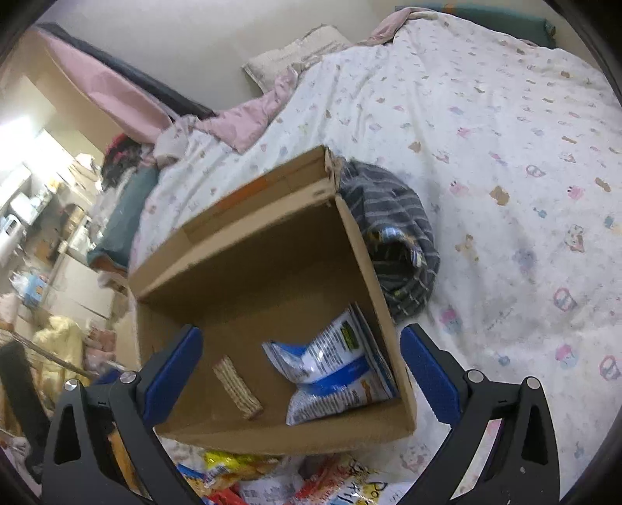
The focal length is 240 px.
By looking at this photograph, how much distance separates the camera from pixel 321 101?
0.507m

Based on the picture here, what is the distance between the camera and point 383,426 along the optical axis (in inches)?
5.30

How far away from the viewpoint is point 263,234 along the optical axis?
0.200m

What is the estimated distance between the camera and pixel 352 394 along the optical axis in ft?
0.615

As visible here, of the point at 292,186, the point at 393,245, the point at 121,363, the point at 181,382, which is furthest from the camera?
the point at 121,363

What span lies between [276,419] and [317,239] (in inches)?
8.21

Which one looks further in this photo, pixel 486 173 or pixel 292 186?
pixel 292 186

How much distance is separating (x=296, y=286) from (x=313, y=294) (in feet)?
0.079

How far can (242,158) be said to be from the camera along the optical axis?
60.6 centimetres

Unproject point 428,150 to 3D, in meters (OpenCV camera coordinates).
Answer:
(0.178, -0.151, 0.275)

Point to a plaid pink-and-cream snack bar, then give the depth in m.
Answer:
[237, 387], 0.263 m

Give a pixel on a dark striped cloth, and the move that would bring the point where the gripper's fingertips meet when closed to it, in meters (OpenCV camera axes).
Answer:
(396, 241), offset (0.087, -0.052, 0.081)

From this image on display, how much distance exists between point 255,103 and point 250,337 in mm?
778

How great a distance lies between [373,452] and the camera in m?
0.166

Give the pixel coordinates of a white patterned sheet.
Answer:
(505, 155)

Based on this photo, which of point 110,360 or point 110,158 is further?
point 110,360

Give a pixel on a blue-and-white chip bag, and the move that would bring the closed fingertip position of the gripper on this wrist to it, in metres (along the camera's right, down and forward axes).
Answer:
(334,368), offset (0.027, 0.059, 0.062)

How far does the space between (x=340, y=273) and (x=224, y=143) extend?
25.33 inches

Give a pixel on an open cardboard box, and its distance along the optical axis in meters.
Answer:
[248,241], 0.205 meters

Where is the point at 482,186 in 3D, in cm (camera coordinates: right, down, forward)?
(21.2, -8.5, 21.3)

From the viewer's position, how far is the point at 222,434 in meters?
0.200

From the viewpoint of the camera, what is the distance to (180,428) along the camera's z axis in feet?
0.725
